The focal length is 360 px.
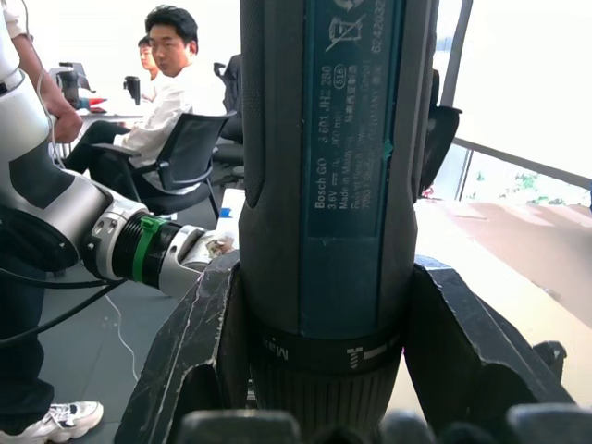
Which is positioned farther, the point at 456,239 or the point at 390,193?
the point at 456,239

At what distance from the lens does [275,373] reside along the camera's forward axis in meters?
0.079

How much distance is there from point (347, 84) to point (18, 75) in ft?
0.928

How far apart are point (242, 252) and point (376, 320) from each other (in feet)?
0.099

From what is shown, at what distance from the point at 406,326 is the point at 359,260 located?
0.99 inches

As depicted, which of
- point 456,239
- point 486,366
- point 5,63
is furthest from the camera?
point 456,239

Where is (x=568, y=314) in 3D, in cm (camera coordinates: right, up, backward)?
(28.5, -10.2, -39.1)

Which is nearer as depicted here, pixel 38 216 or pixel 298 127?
pixel 298 127

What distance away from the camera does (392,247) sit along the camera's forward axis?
0.070 meters

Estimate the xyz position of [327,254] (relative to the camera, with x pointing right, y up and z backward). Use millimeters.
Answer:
(5, -6, -67)

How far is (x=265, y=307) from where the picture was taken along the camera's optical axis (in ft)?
0.243

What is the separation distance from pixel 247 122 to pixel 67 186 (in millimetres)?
266

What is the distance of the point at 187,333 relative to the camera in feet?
0.204

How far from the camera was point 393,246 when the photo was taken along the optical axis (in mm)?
70

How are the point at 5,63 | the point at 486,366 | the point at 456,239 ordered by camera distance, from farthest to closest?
the point at 456,239
the point at 5,63
the point at 486,366

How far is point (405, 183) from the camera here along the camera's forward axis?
66 millimetres

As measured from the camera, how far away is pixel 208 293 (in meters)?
0.070

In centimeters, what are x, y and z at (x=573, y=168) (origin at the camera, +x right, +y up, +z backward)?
(75.9, 14.4, -102.1)

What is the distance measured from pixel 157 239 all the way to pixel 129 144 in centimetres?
143.6

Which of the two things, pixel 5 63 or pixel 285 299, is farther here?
pixel 5 63

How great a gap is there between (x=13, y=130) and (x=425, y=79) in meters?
0.277

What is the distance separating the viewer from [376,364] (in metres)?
0.078

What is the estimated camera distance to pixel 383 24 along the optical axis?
0.193 feet
